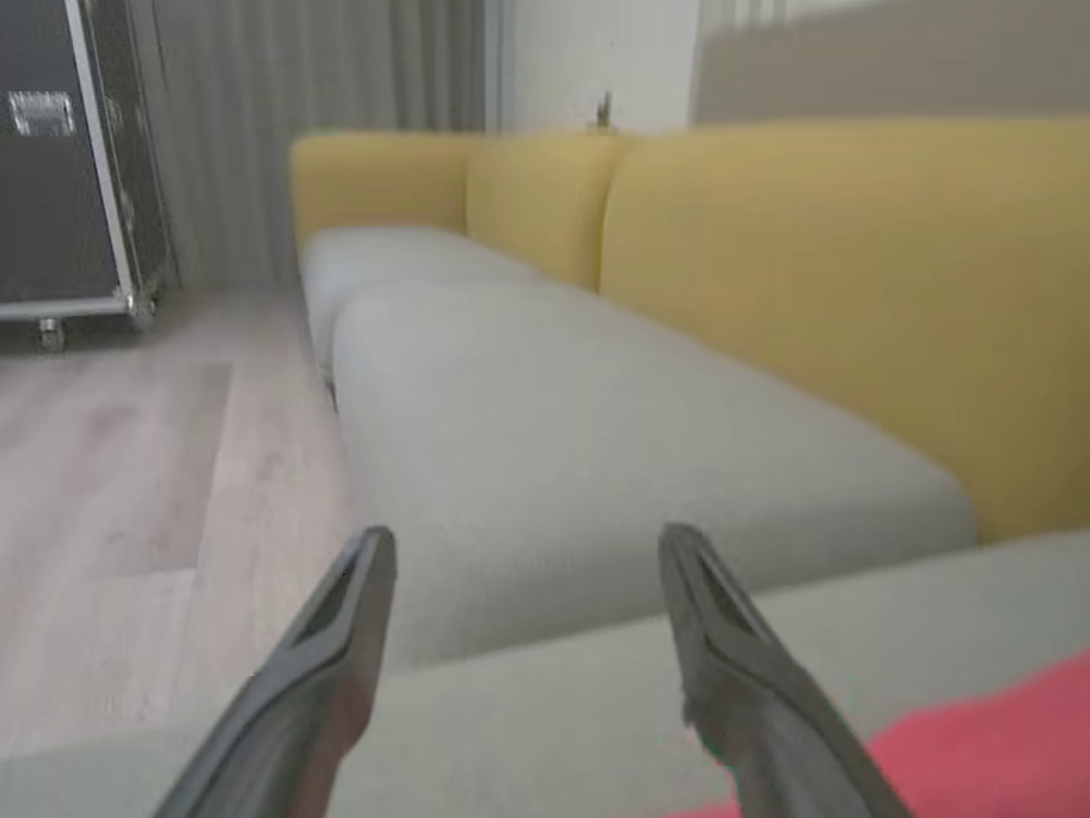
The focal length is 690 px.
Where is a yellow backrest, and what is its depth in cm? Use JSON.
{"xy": [1031, 284], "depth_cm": 65.6}
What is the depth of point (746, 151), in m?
1.085
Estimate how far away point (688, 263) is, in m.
1.229
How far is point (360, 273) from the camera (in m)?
1.641
